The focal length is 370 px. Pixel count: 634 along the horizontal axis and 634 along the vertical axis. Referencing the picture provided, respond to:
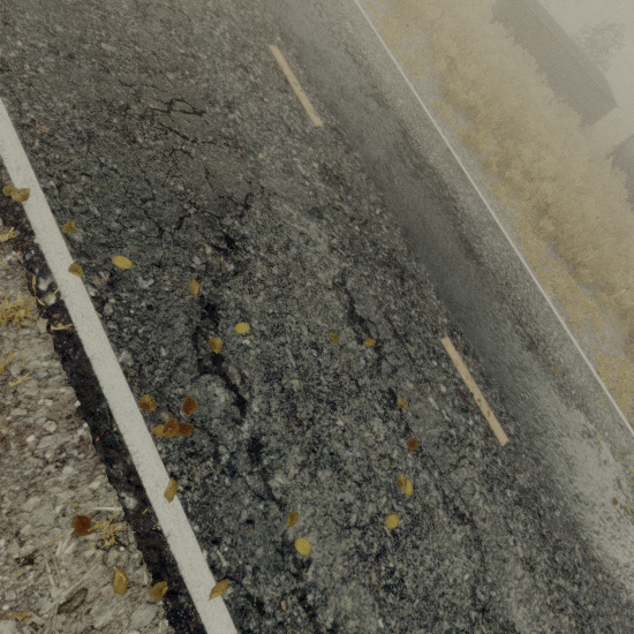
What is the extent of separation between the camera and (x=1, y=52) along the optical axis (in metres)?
3.56

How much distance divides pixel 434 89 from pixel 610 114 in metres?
16.5

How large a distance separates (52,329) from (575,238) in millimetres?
9793

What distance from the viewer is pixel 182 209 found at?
147 inches

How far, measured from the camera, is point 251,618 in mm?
2581

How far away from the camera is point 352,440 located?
3510 millimetres

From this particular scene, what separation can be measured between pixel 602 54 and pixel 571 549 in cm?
2184

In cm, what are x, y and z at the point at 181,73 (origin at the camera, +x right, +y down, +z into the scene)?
(-159, -287, 450)

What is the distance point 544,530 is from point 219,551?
381cm

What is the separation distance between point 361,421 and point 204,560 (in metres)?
1.77

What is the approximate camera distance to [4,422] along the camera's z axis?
254 cm

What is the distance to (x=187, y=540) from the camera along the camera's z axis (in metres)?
2.61

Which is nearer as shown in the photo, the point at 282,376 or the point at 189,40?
the point at 282,376

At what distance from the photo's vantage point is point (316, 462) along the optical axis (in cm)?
326

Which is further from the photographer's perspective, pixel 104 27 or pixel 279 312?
pixel 104 27

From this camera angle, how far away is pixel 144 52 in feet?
14.3

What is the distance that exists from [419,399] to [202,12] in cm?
583

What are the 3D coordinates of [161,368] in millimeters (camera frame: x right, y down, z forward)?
(-1258, 423, 3023)

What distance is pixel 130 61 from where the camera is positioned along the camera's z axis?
4213 mm

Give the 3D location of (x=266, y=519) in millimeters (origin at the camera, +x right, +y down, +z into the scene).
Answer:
(-396, 1614, 2891)

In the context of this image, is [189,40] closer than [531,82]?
Yes

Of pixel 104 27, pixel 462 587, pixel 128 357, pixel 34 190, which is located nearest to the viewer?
pixel 128 357

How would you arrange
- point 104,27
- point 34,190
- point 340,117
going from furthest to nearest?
point 340,117 → point 104,27 → point 34,190
